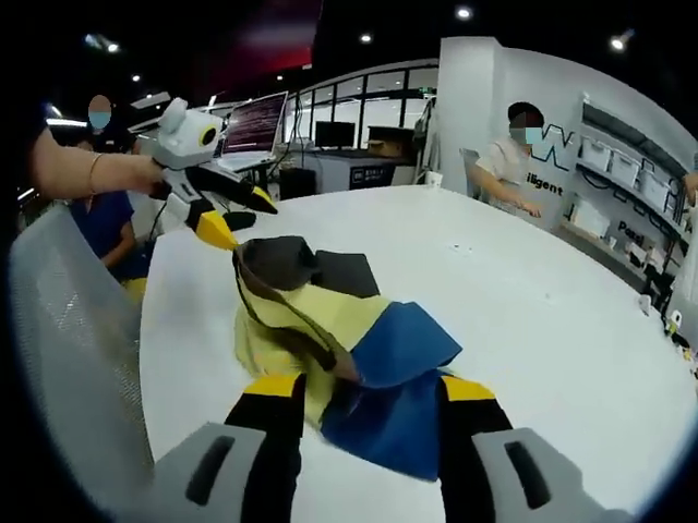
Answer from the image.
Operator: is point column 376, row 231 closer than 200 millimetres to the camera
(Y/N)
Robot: N
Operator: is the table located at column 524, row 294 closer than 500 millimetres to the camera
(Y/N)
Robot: Y
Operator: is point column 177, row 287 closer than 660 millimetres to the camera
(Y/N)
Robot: Y
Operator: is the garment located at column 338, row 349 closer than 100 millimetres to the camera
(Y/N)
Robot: N
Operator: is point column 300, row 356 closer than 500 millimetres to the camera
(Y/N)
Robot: Y
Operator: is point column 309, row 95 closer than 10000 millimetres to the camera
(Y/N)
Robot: Y
